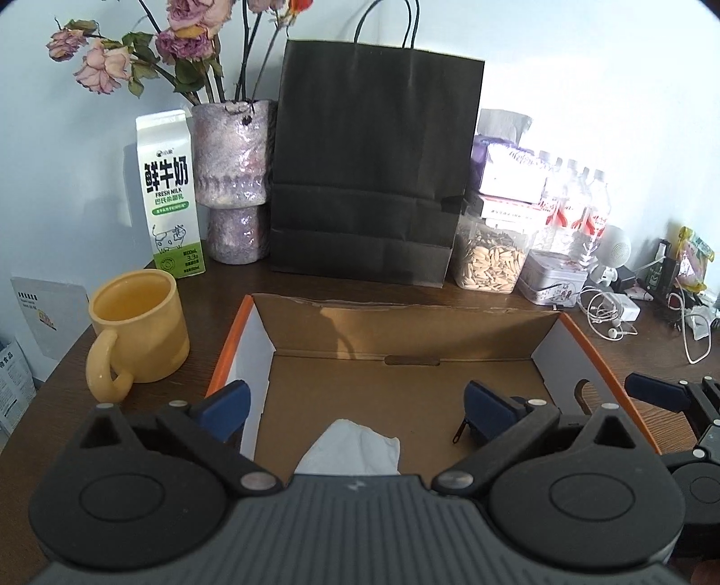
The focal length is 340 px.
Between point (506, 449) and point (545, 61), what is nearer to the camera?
point (506, 449)

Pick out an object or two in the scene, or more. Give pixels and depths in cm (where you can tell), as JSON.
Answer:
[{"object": "open cardboard box", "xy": [405, 324], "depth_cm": 31.8}, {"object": "crumpled white tissue", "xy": [355, 450], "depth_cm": 23.8}, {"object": "dark blue zip pouch", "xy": [462, 427]}, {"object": "wooden table", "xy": [652, 355]}]

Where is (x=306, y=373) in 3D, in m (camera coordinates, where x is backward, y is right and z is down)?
(-0.313, -0.049, 0.070)

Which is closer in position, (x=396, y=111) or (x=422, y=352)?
(x=422, y=352)

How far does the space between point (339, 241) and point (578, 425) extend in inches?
16.18

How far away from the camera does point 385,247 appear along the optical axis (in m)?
0.46

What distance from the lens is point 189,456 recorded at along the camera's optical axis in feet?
0.22

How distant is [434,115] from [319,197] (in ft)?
0.60

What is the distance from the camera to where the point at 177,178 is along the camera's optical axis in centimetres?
36.5

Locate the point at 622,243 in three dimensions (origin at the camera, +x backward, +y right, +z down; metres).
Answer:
(-0.484, 0.503, -0.108)

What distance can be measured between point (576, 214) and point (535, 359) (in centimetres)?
31.1

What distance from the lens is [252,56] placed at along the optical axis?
0.39 m

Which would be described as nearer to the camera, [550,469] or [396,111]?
[550,469]

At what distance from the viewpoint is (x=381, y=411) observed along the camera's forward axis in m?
0.28

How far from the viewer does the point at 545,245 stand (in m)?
0.52

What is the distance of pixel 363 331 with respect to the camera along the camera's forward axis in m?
0.32

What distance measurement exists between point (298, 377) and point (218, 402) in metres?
0.20

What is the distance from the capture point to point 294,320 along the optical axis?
1.013 feet
